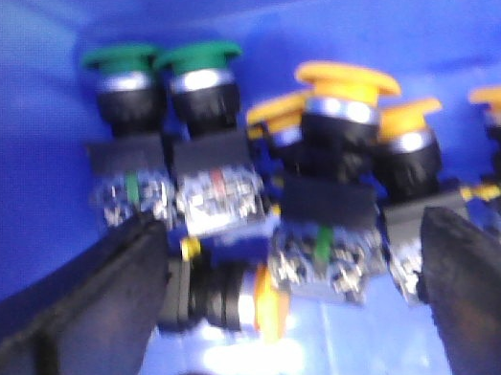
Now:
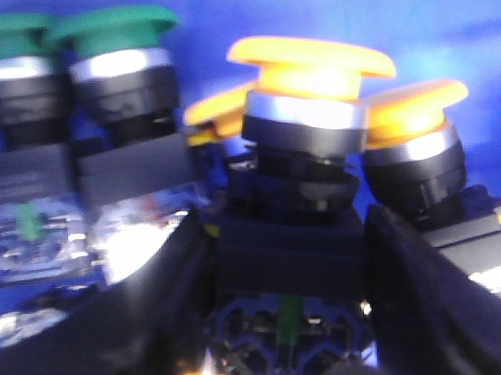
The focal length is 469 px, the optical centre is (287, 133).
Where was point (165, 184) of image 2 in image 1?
[231, 164]
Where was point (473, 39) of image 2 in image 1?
[450, 71]
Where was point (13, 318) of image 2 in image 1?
hidden
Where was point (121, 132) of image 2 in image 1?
[201, 128]
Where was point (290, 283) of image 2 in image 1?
[321, 221]
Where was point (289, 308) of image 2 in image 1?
[320, 238]
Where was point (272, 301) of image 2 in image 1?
[309, 234]
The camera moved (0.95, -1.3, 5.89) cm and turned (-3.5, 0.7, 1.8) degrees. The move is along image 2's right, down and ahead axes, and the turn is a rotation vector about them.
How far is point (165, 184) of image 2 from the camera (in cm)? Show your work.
Match in image 1: (231, 164)
Lens distortion: small
Corrected for the turn = (231, 164) rotated by (3.5, -0.7, -1.8) degrees = (226, 137)
Disparity in x = 226 - 165 = 61 px
Pixels from centre = 226 - 287 = -61 px
Depth = (focal length · move right - pixels from centre · move ahead) / disparity = (469 · 0.95 - (-61) · 5.89) / 61 = (445.55 - (-359.29)) / 61 = 804.84 / 61 = 13.2 cm
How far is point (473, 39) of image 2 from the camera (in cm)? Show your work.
Match in image 1: (450, 71)
Lens distortion: small
Corrected for the turn = (450, 71) rotated by (3.5, -0.7, -1.8) degrees = (443, 37)
Disparity in x = 443 - 473 = -30 px
Pixels from centre = 443 - 287 = 156 px
Depth = (focal length · move right - pixels from centre · move ahead) / disparity = (469 · 0.95 - 156 · 5.89) / (-30) = (445.55 - 918.84) / (-30) = -473.29 / (-30) = 15.8 cm
